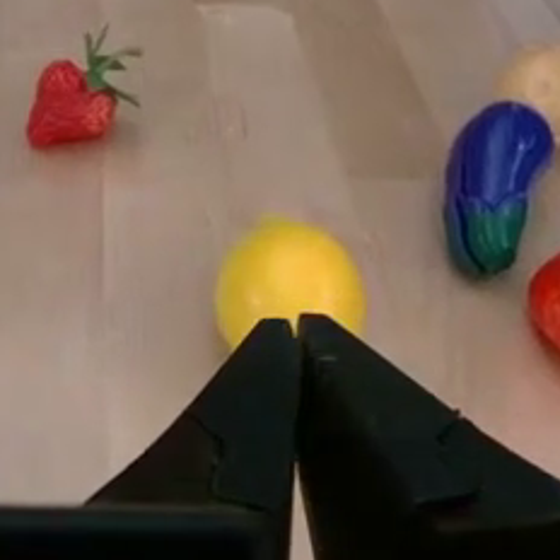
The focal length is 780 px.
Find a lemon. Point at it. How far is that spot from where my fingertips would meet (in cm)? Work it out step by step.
Where the fingertips would meet: at (282, 356), depth: about 11.0 cm
Lemon: at (286, 273), depth: about 21.5 cm
Ahead = object depth - fingertip depth = 21.5 - 11.0 = 10.5 cm
Right of the fingertips: about 1.1 cm
Down from the fingertips: about -0.4 cm
Distance = sqrt(ahead^2 + right^2 + down^2) = sqrt(10.5^2 + 1.1^2 + (-0.4)^2) = 10.6 cm
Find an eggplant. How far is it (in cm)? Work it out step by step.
Location: (500, 153)
Edge pixels: (448, 173), (527, 201)
Span in pixels = sqrt((527 - 448)^2 + (201 - 173)^2) = 84 px
Physical span: about 2.9 cm
Depth = focal length * physical span / span in pixels = 780 * 2.9 / 84 = 26.9 cm
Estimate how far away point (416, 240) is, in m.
0.282
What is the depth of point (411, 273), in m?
0.269
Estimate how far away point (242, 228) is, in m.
0.280
